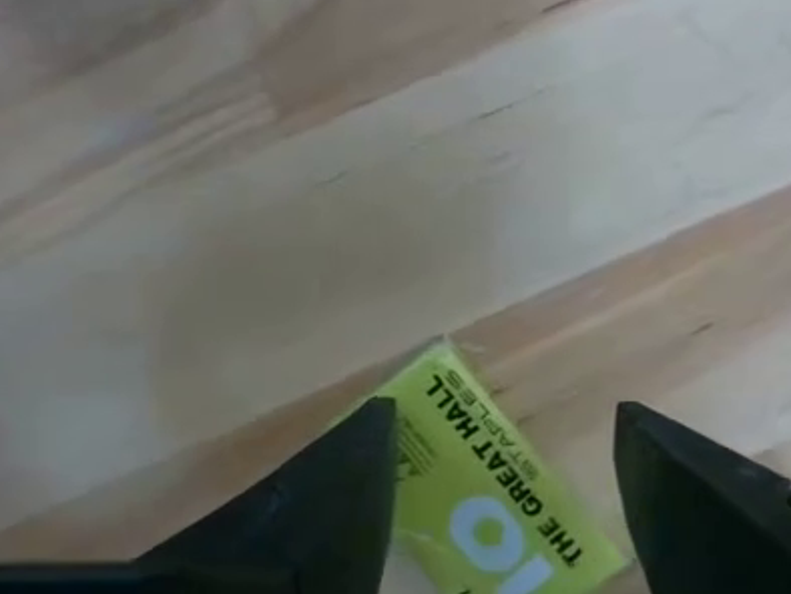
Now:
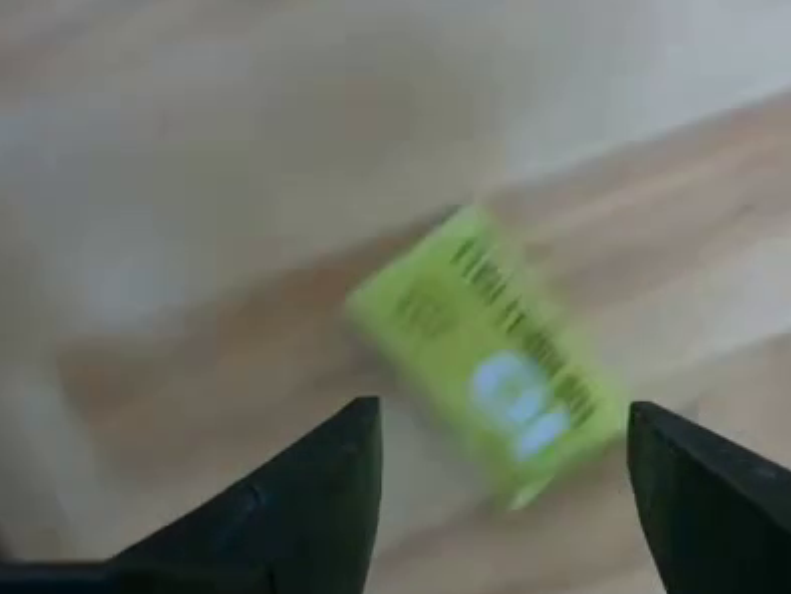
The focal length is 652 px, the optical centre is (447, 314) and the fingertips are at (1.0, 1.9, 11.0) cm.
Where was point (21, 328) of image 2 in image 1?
out of view
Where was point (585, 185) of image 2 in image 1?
[549, 316]
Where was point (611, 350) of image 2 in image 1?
[590, 489]
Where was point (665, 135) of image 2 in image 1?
[623, 258]
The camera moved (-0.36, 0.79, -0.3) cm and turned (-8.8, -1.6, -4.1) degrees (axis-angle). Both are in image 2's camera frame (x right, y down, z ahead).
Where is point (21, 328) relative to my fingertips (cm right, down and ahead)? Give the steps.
In image 1: out of view, so can't triangulate
Estimated depth ≈ 13.2 cm
Right of the camera = (x − centre x) × depth ÷ focal length = (21 − 447) × 13.2 ÷ 652 = -8.6 cm
Down from the camera = (y − centre y) × depth ÷ focal length = (328 − 314) × 13.2 ÷ 652 = 0.3 cm
From the fingertips = (right, down, depth) − fingertips = (-8.6, 0.3, 13.2) − (1.0, 1.9, 11.0) = (-9.6, -1.6, 2.2) cm
Between the fingers? no
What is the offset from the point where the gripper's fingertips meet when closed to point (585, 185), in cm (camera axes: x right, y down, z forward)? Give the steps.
In image 1: (549, 316)
Lens distortion: small
With the camera's turn undone = (549, 316) rotated by (8.8, 1.6, 4.1) degrees = (572, 223)
Disparity in y = 223 − 185 = 38 px
Pixels from centre = 223 − 314 = -91 px
Depth = (focal length × move down − pixels from centre × move ahead) ÷ disparity = (652 × 0.79 − (-91) × (-0.3)) ÷ 38 = (515.08 − 27.3) ÷ 38 = 487.78 ÷ 38 = 12.8 cm
Right of the camera = (x − centre x) × depth ÷ focal length = (585 − 447) × 12.8 ÷ 652 = 2.7 cm
Down from the camera = (y − centre y) × depth ÷ focal length = (185 − 314) × 12.8 ÷ 652 = -2.5 cm
From the fingertips = (right, down, depth) − fingertips = (2.7, -2.5, 12.8) − (1.0, 1.9, 11.0) = (1.7, -4.4, 1.8) cm
Between the fingers? no
